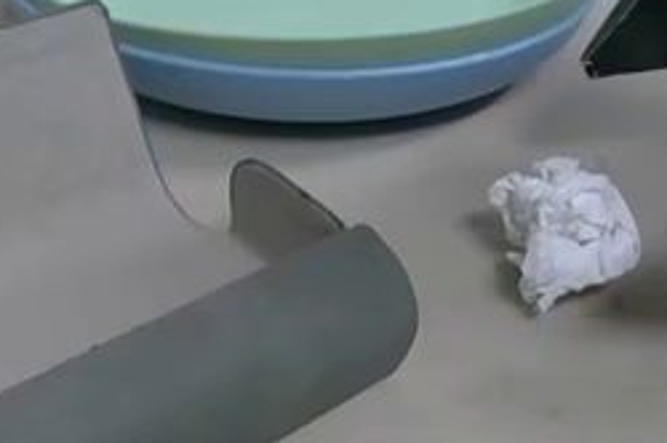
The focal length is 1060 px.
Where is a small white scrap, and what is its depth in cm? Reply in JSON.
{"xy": [569, 228], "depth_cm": 22.9}
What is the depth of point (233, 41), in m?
0.251
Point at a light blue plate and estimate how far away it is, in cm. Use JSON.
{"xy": [297, 94], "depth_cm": 26.3}
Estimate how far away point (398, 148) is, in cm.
27.8
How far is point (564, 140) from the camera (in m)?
0.288
